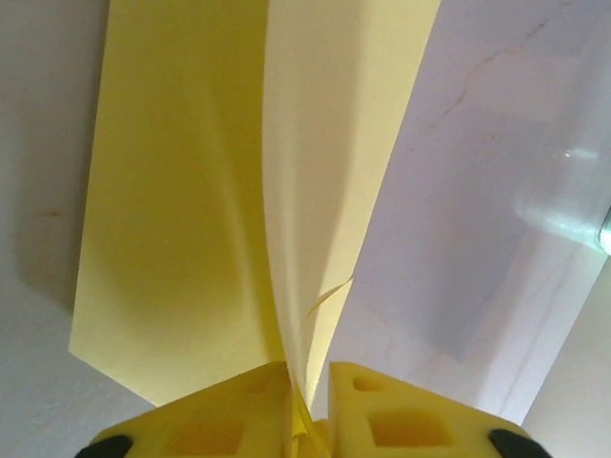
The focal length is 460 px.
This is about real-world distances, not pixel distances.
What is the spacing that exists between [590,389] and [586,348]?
55 millimetres

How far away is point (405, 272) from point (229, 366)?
94 millimetres

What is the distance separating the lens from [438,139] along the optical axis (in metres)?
0.17

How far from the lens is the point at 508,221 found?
0.27 meters

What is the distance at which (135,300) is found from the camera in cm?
10.3

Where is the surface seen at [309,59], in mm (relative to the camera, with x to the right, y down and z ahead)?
(1, -41, 110)

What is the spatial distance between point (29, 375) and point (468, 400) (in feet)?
1.15

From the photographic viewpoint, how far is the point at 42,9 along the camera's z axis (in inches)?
2.75

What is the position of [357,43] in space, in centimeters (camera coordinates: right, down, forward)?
(1.4, -4.9, 11.9)

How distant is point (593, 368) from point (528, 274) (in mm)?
404

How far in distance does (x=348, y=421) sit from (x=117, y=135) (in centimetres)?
6.4

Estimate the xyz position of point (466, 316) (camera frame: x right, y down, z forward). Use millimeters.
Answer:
(98, 53, 282)

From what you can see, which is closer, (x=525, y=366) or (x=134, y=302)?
(x=134, y=302)

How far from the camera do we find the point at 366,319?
0.19 metres

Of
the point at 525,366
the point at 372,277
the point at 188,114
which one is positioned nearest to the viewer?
the point at 188,114

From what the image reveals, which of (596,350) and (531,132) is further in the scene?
(596,350)

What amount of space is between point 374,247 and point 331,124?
2.44 inches

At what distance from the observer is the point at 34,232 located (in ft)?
0.27

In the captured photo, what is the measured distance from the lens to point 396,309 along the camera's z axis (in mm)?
208

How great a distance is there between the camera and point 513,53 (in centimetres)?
18.7

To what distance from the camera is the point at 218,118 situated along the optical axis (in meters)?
0.10

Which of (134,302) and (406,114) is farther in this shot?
(406,114)

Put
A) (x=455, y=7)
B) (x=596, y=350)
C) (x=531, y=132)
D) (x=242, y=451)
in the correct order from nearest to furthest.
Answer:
(x=242, y=451) < (x=455, y=7) < (x=531, y=132) < (x=596, y=350)
